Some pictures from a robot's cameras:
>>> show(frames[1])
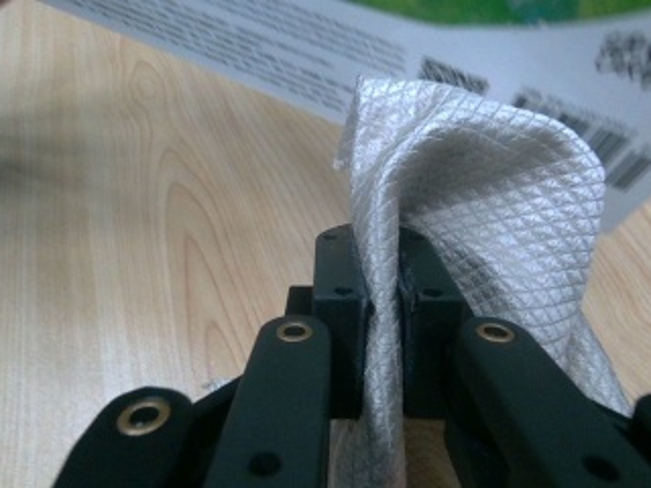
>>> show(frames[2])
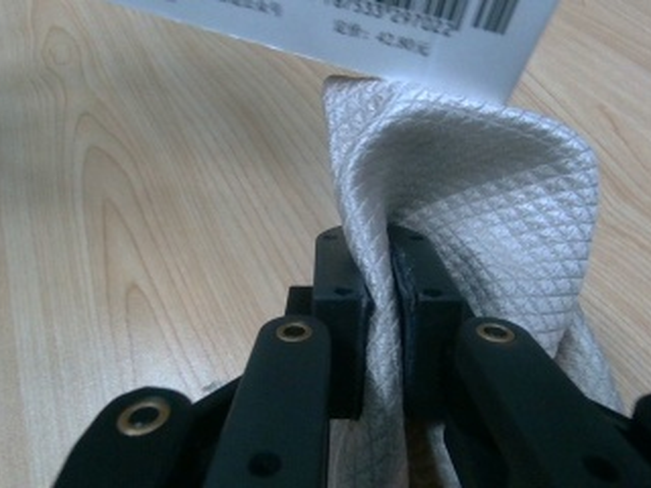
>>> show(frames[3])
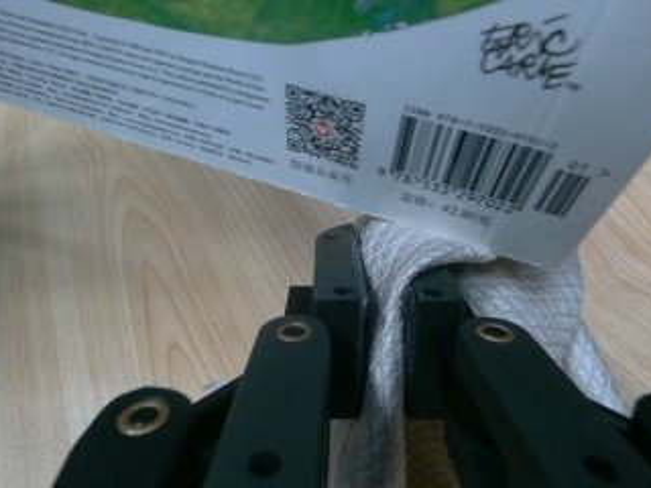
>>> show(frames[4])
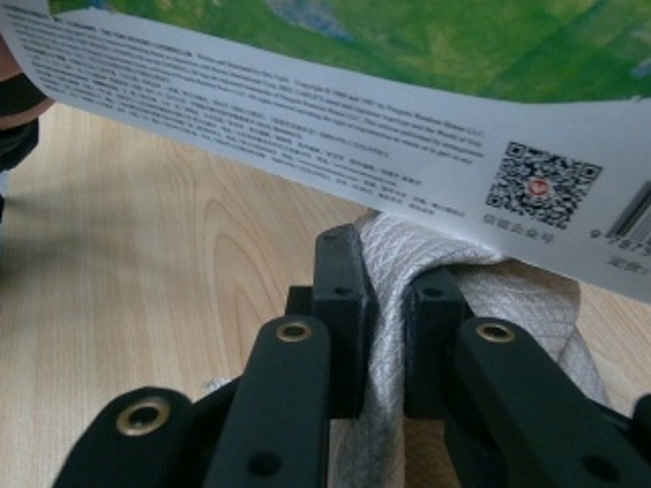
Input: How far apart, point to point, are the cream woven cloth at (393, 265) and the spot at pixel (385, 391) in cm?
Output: The Euclidean distance from the cream woven cloth at (393, 265) to the spot at pixel (385, 391) measures 2.5 centimetres.
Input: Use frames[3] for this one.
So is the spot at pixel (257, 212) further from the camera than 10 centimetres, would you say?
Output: yep
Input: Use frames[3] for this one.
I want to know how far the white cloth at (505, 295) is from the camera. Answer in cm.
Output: The image puts the white cloth at (505, 295) at a depth of 9.9 centimetres.
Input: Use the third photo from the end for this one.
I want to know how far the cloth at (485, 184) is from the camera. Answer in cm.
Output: The cloth at (485, 184) has a depth from the camera of 10.0 centimetres.
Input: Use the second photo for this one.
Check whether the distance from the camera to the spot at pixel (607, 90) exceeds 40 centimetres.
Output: nope
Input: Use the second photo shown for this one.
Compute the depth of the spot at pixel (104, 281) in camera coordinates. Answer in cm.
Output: The spot at pixel (104, 281) appears at a camera distance of 17.7 centimetres.
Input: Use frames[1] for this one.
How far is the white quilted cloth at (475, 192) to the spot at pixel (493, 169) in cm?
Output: Going straight from the white quilted cloth at (475, 192) to the spot at pixel (493, 169) covers 0.8 centimetres.
